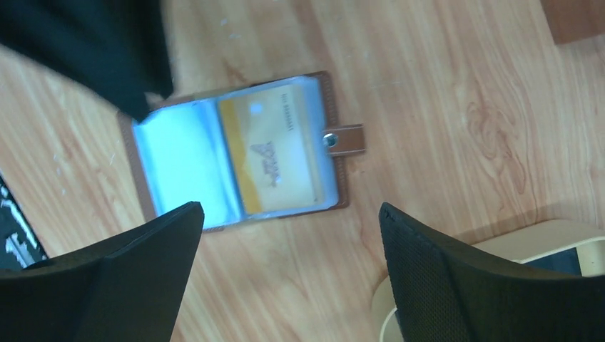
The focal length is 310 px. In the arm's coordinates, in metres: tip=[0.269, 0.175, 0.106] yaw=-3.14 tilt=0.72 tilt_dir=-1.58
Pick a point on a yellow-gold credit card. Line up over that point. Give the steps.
Yellow-gold credit card: pixel (265, 125)
Going straight down, the gripper lands at: (290, 182)
Offset right in the image ≈ -0.017 m
Offset up in the image ≈ 0.040 m
Image right, in the arm's axes = (cos(yaw), sin(yaw)) = (cos(-3.14), sin(-3.14)) = (-1.000, -0.002)
Image up, in the arm's axes = (-sin(yaw), cos(yaw)) = (0.002, -1.000)
Move = offset right × image right + offset up × image up = -0.017 × (-1.000, -0.002) + 0.040 × (0.002, -1.000) = (0.017, -0.040) m
Goal = tip + move = (0.269, 0.175) + (0.017, -0.040) = (0.286, 0.135) m
Length of the move = √(0.017² + (-0.040)²) = 0.043 m
Already lined up (within 0.02 m)? 0.043 ≥ 0.02, so no
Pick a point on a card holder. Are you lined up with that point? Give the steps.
Card holder: pixel (343, 140)
Going straight down, the gripper lands at: (290, 182)
Offset right in the image ≈ 0.038 m
Offset up in the image ≈ 0.029 m
Image right, in the arm's axes = (cos(yaw), sin(yaw)) = (cos(-3.14), sin(-3.14)) = (-1.000, -0.002)
Image up, in the arm's axes = (-sin(yaw), cos(yaw)) = (0.002, -1.000)
Move = offset right × image right + offset up × image up = 0.038 × (-1.000, -0.002) + 0.029 × (0.002, -1.000) = (-0.038, -0.029) m
Goal = tip + move = (0.269, 0.175) + (-0.038, -0.029) = (0.231, 0.146) m
Length of the move = √((-0.038)² + (-0.029)²) = 0.048 m
Lined up (within 0.02 m)? 0.048 ≥ 0.02, so no
